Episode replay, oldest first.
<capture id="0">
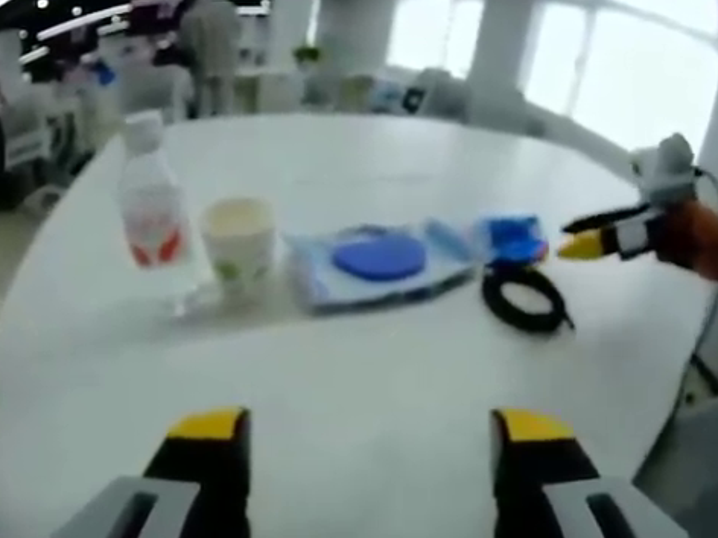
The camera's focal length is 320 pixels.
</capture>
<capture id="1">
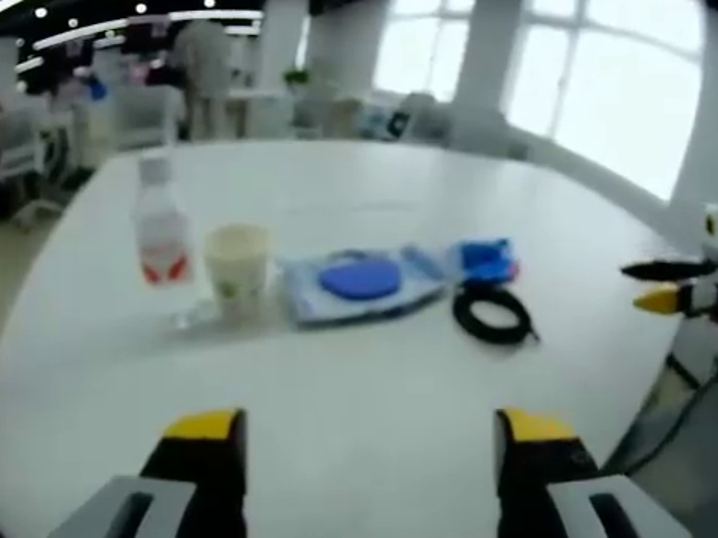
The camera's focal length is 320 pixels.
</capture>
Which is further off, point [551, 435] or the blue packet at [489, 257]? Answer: the blue packet at [489, 257]
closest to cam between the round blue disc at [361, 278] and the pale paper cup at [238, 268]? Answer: the pale paper cup
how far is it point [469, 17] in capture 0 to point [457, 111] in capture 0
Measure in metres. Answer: 1.596 m
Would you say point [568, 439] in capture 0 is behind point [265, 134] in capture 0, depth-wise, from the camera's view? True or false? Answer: false
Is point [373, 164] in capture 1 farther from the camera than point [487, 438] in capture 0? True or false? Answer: true
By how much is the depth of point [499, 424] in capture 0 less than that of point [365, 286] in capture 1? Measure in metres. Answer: 0.278 m
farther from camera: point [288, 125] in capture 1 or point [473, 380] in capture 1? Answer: point [288, 125] in capture 1
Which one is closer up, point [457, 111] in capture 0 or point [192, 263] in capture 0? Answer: point [192, 263] in capture 0
